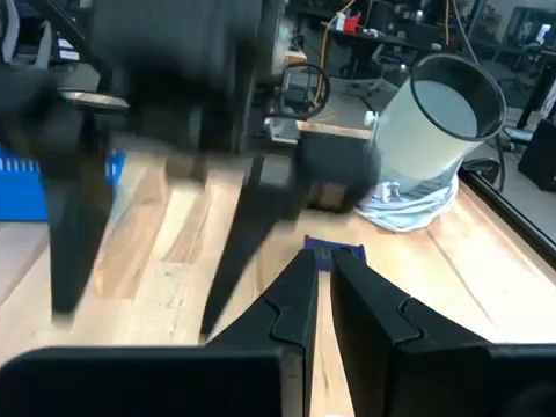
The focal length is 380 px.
The point at (46, 249) — depth, in cm? Reply in plain English.
From the viewpoint of this photo, the point at (46, 249) is 33.5 centimeters away.
The point at (59, 250) — depth, in cm? Reply in plain English.
From the viewpoint of this photo, the point at (59, 250) is 16.1 centimeters away.
The point at (498, 234) — depth, in cm? Reply in plain English.
From the viewpoint of this photo, the point at (498, 234) is 47.9 centimeters away.
The point at (377, 17) — depth, in cm? Reply in plain English.
From the viewpoint of this photo, the point at (377, 17) is 376.2 centimeters away.
The point at (344, 147) — depth, in cm? Reply in plain English.
From the viewpoint of this photo, the point at (344, 147) is 16.8 centimeters away.
The point at (194, 160) — depth, in cm? Reply in plain English.
From the viewpoint of this photo, the point at (194, 160) is 18.3 centimeters away.
So how far is the point at (344, 147) from the point at (70, 209), in cm? Reply in plain English.
A straight line from the point at (344, 147) to the point at (70, 209) would be 12.1 centimeters long.
